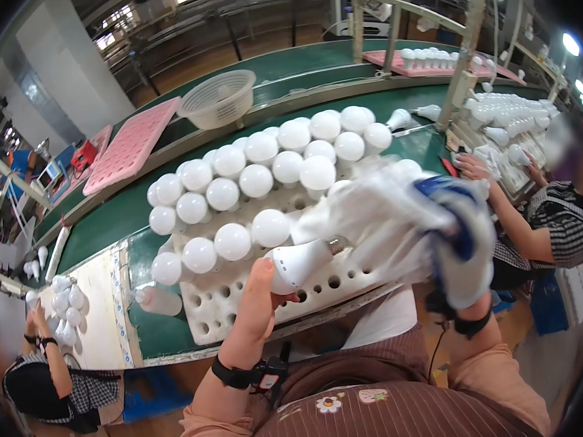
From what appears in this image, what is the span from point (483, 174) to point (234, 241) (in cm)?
72.5

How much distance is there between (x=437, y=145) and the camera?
626mm

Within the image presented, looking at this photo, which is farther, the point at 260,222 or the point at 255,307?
the point at 260,222

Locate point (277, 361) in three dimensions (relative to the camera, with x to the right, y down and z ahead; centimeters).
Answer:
(-2.0, 22.3, 29.9)

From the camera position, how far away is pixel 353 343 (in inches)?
19.21

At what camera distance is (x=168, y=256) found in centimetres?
37.1

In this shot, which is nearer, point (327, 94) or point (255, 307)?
point (255, 307)

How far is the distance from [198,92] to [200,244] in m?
0.578

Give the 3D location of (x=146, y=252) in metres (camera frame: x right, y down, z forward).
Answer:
(-0.424, 0.097, 0.555)

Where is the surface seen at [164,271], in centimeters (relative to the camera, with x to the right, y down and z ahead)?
(-23.9, 9.9, 36.6)

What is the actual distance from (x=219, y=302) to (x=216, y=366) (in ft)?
0.535

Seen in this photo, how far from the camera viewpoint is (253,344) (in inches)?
10.36

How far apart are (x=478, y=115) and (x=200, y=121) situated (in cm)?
95.0

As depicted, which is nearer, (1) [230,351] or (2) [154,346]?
(1) [230,351]

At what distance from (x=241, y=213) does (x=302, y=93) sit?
50.7 centimetres

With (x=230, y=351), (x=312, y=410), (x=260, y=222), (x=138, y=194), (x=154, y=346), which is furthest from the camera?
(x=138, y=194)

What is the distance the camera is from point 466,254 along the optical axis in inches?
6.20

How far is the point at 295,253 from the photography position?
0.283 metres

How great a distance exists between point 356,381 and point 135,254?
663mm

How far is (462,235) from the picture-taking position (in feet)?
0.513

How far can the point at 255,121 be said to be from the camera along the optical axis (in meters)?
0.707

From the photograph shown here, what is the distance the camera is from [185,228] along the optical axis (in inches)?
19.04

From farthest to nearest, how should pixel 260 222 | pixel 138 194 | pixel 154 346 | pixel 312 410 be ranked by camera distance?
pixel 138 194
pixel 154 346
pixel 260 222
pixel 312 410
